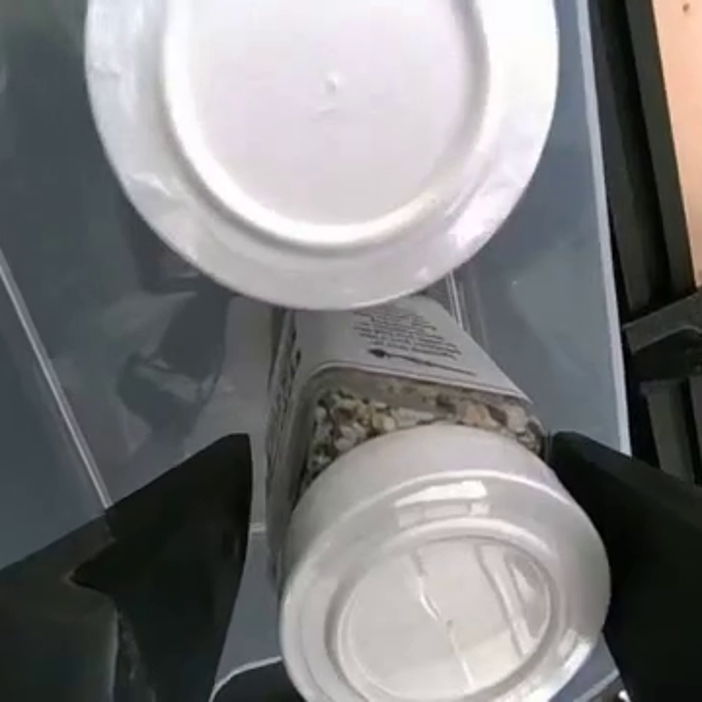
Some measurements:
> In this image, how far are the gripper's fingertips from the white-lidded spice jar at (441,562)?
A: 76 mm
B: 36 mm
B
